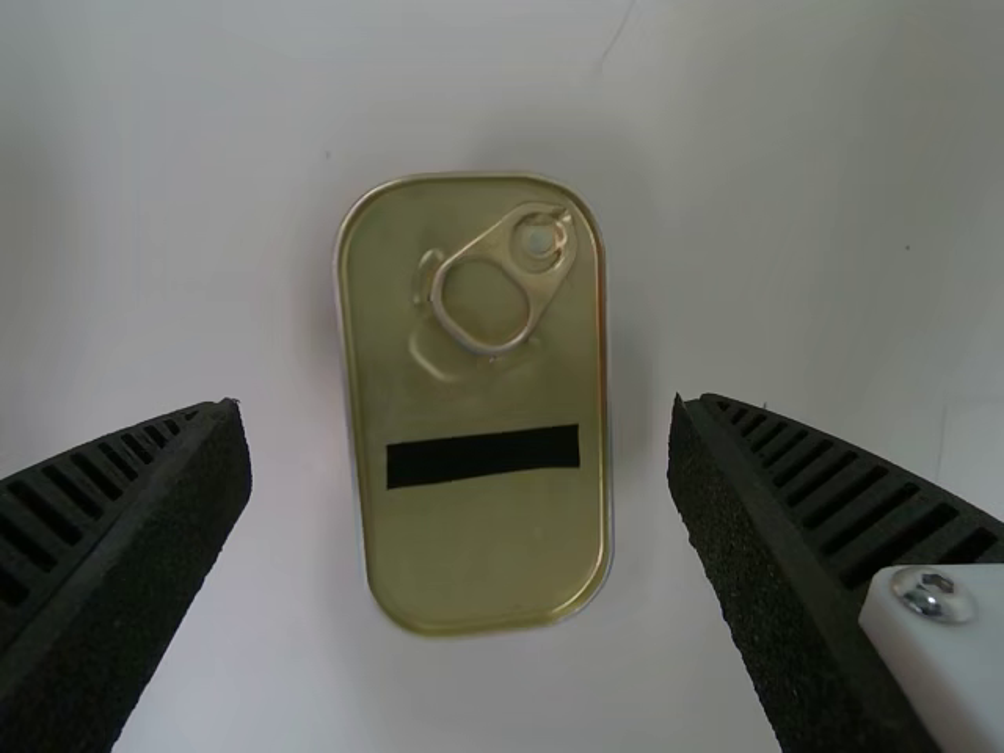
Query: Width across the gold tin, please. Roughly is fine.
Result: 55mm
Query: what length is the gold tin
Roughly is fine.
Result: 99mm
